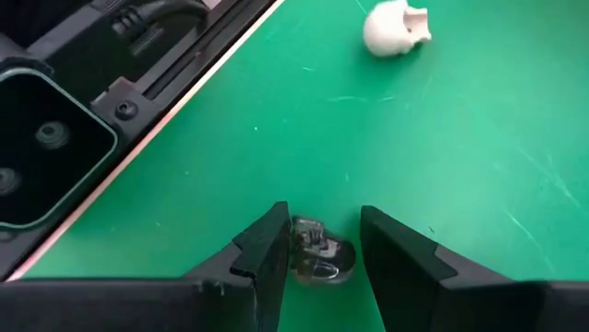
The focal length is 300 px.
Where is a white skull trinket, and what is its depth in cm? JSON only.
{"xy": [396, 28], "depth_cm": 11.7}
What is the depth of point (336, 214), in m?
0.109
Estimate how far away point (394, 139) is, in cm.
11.9
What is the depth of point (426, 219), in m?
0.109
